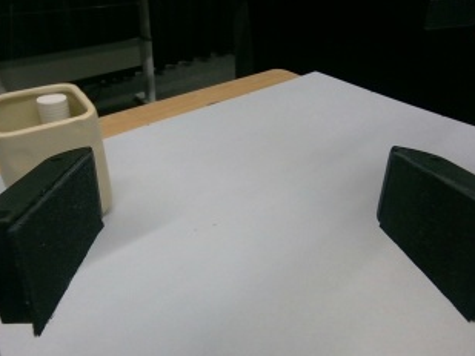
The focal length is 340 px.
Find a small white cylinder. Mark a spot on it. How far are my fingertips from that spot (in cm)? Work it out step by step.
Where the fingertips would meet: pixel (231, 163), depth ≈ 10.8 cm
Small white cylinder: pixel (53, 108), depth ≈ 29.5 cm
Ahead = object depth - fingertip depth = 29.5 - 10.8 = 18.7 cm
Right of the fingertips ≈ -15.0 cm
Down from the fingertips ≈ -5.8 cm
Total distance = sqrt(ahead^2 + right^2 + down^2) = sqrt(18.7^2 + (-15.0)^2 + (-5.8)^2) = 24.7 cm
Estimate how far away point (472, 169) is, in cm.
41.6
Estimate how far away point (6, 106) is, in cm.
29.3
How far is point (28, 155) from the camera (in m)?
0.251
